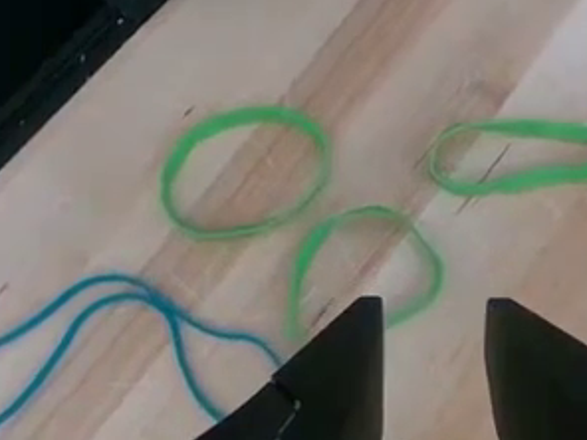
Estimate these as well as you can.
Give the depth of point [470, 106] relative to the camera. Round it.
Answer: about 25 cm
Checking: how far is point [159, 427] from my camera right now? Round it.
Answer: about 22 cm
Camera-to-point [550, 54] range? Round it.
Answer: about 25 cm
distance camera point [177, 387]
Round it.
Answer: about 23 cm
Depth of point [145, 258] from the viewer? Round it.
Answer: about 24 cm
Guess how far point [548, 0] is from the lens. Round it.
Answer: about 26 cm
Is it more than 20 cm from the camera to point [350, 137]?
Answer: yes
